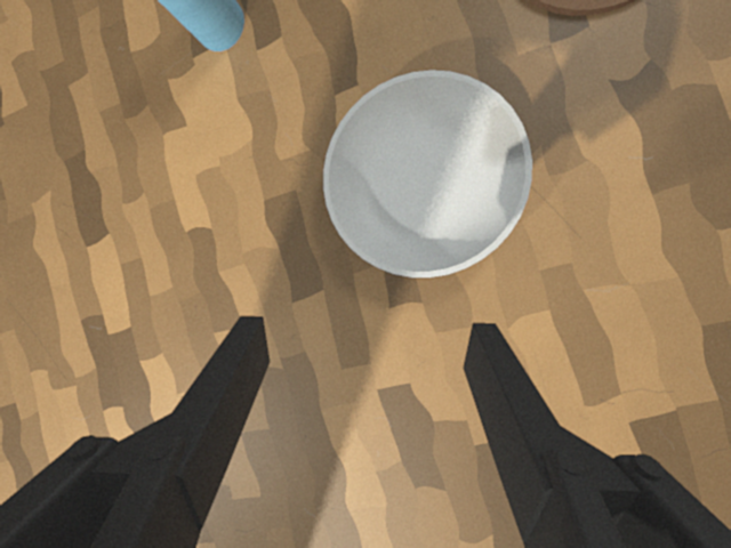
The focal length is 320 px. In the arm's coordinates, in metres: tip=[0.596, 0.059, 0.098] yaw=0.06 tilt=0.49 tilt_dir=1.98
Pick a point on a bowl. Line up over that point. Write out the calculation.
Bowl: pixel (427, 174)
Where the gripper would land: (392, 311)
Error right in the picture ≈ 0.018 m
Error up in the picture ≈ 0.079 m
Picture right, in the arm's axes = (cos(yaw), sin(yaw)) = (cos(0.06), sin(0.06)) = (0.998, 0.060)
Picture up, in the arm's axes = (-sin(yaw), cos(yaw)) = (-0.060, 0.998)
Move = error right * picture right + error up * picture up = 0.018 * (0.998, 0.060) + 0.079 * (-0.060, 0.998) = (0.013, 0.080) m
Target = tip + move = (0.596, 0.059) + (0.013, 0.080) = (0.609, 0.139) m
Length of the move = sqrt(0.013^2 + 0.080^2) = 0.081 m
Already lined up (within 0.02 m)? 0.081 >= 0.02, so no
